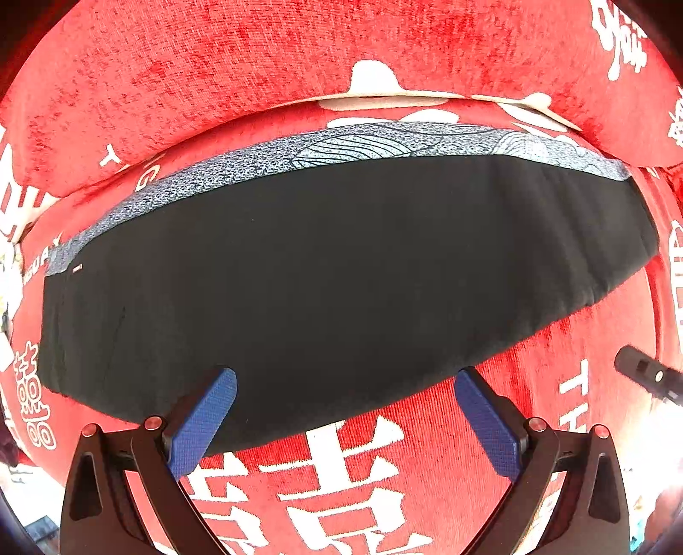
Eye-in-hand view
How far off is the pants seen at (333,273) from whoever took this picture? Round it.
17 cm
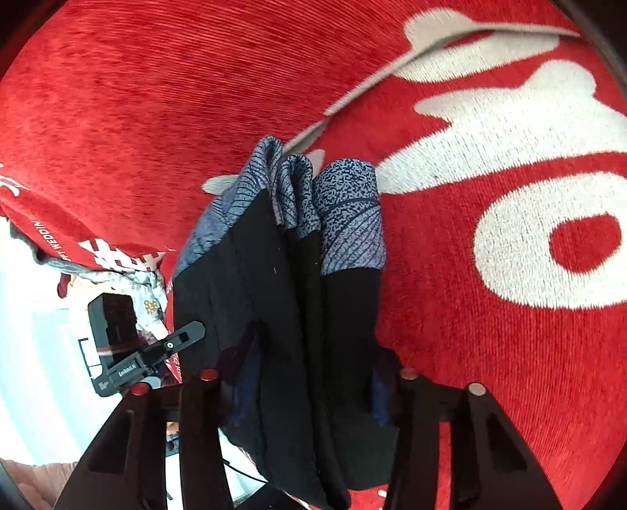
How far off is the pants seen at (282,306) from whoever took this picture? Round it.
13 cm
